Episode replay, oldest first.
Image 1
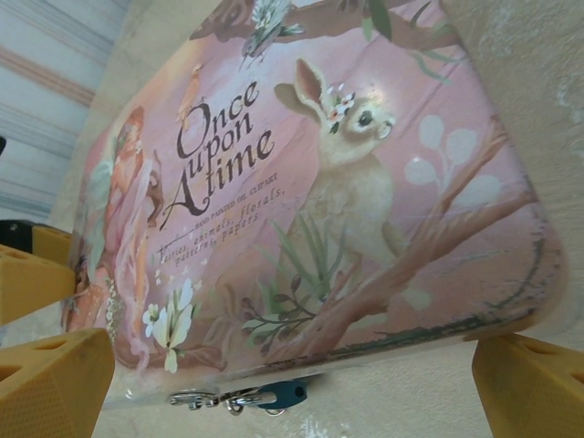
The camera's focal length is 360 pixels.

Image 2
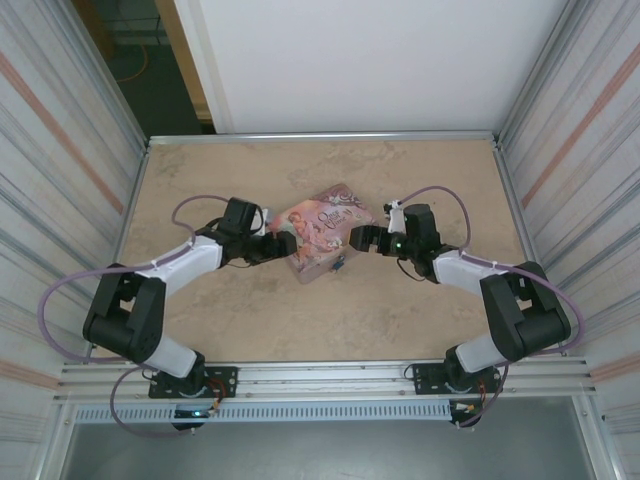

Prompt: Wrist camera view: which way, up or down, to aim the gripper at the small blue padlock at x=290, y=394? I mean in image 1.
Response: down

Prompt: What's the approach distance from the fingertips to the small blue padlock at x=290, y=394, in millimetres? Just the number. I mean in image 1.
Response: 43

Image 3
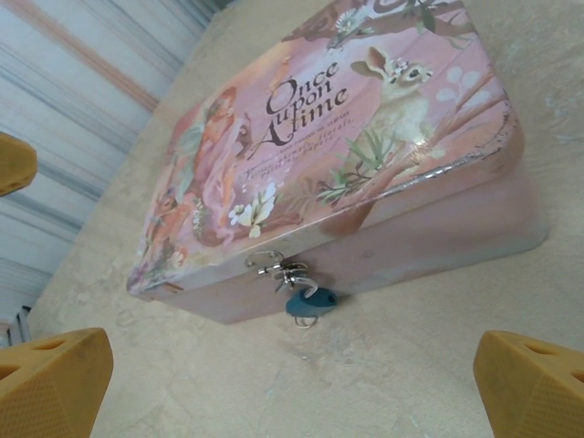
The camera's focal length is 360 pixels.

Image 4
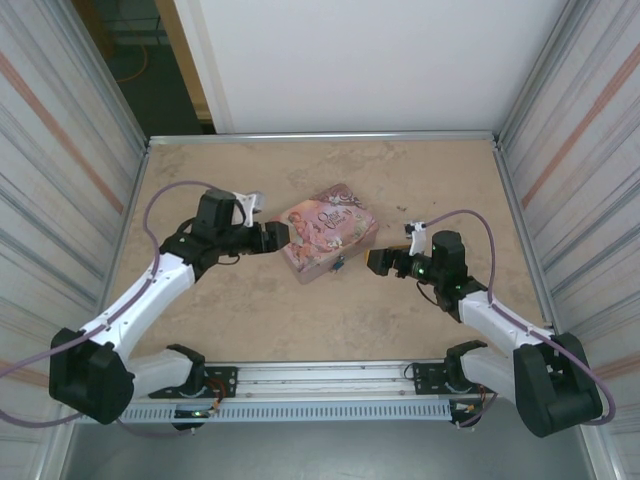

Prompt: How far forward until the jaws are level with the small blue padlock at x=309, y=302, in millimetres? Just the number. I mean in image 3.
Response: 100

